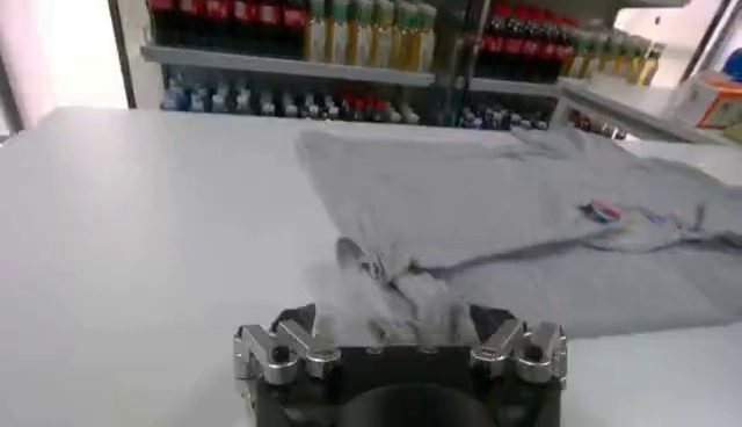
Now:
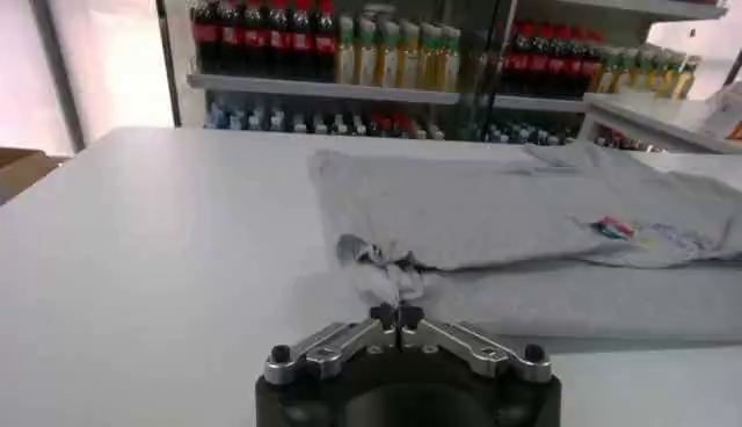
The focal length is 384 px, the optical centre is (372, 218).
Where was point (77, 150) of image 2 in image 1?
[14, 129]
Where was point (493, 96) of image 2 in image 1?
[468, 78]
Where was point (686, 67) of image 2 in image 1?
[651, 54]
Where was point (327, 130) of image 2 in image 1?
[298, 111]
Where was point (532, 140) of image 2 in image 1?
[505, 123]
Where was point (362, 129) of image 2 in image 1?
[334, 110]
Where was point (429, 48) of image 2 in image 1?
[404, 25]
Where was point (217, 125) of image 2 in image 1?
[177, 105]
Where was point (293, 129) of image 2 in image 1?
[261, 109]
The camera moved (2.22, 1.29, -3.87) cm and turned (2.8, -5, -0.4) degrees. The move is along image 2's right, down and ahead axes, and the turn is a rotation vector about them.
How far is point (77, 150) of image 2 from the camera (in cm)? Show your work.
Match in image 1: (14, 129)
Lens distortion: small
Without the rotation = (14, 129) rotated by (-2.8, 5, 0.4) degrees = (76, 152)
Shift in y = 152 - 150 = 2 px, too small to triangulate
Depth by eye: about 175.4 cm
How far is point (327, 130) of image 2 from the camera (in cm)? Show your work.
Match in image 1: (298, 111)
Lens distortion: small
Without the rotation = (298, 111) rotated by (-2.8, 5, 0.4) degrees = (334, 132)
Shift in x = 334 - 327 = 7 px, too small to triangulate
Depth by eye: about 134.1 cm
